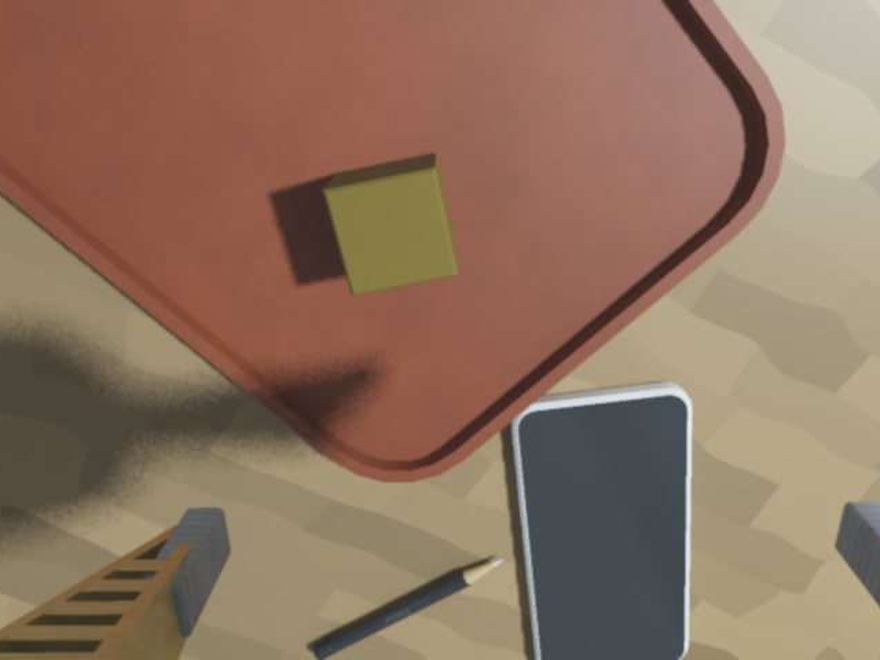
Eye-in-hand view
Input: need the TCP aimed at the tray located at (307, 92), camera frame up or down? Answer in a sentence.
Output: For pointing at the tray located at (307, 92), the required shift in the wrist image is up.
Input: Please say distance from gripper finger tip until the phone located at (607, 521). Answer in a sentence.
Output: From the end effector fingertips to the phone located at (607, 521) it is 17.2cm.
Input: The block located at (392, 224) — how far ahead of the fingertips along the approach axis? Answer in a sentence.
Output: Projected onto the approach axis, the distance from the fingertips to the block located at (392, 224) comes to 9.9cm.
